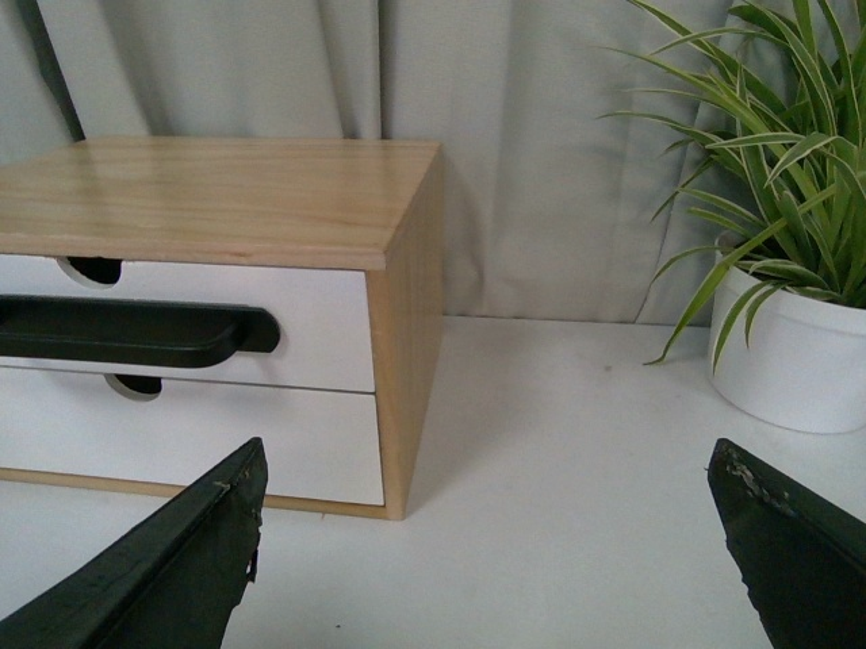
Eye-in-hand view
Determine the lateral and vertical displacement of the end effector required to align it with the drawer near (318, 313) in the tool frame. 0.071 meters to the left, then 0.069 meters down
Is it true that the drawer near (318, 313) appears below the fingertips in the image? no
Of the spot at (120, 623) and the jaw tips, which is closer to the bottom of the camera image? the spot at (120, 623)
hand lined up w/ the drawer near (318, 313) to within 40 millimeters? no
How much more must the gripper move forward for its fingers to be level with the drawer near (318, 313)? about 0.183 meters
